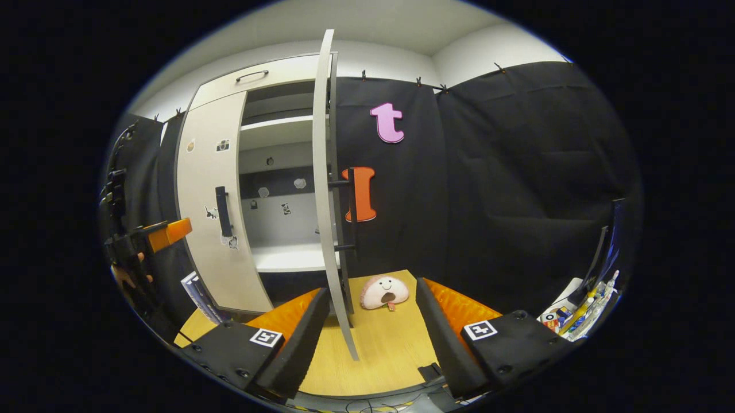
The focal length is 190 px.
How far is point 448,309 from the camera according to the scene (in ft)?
0.302
